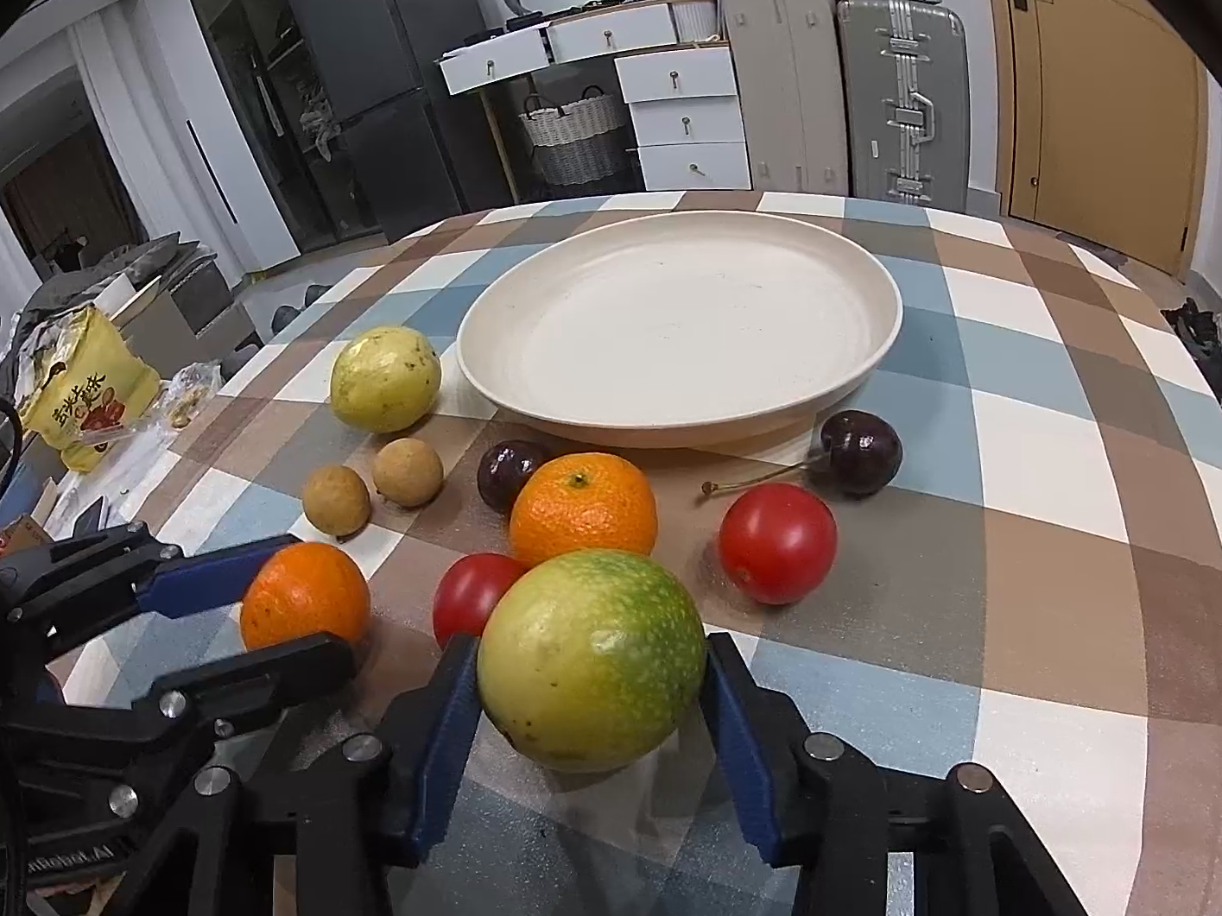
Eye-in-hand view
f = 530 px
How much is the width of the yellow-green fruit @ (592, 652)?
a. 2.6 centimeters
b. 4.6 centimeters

b. 4.6 centimeters

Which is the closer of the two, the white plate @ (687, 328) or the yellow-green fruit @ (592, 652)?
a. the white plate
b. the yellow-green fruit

b. the yellow-green fruit

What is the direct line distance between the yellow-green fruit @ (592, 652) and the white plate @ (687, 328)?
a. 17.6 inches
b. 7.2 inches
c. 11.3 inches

b. 7.2 inches

